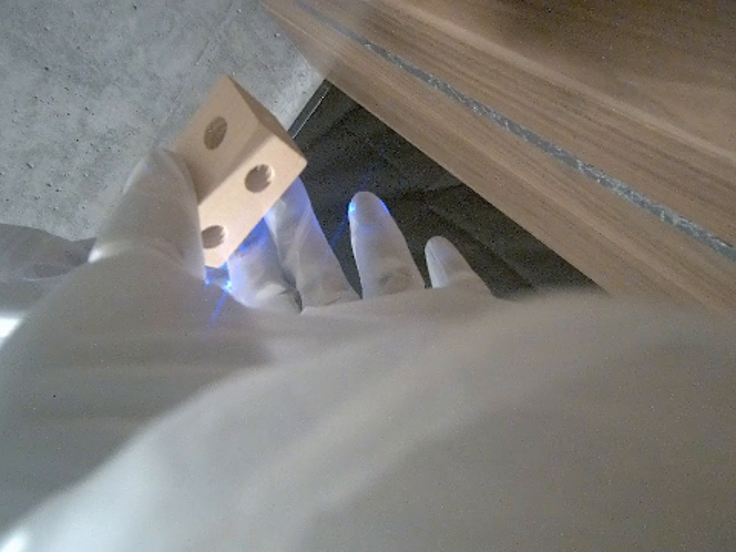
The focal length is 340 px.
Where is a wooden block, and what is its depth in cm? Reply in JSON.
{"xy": [238, 151], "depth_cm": 12.1}
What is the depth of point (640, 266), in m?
0.30
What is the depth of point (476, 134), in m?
0.35
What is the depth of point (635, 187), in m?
0.22
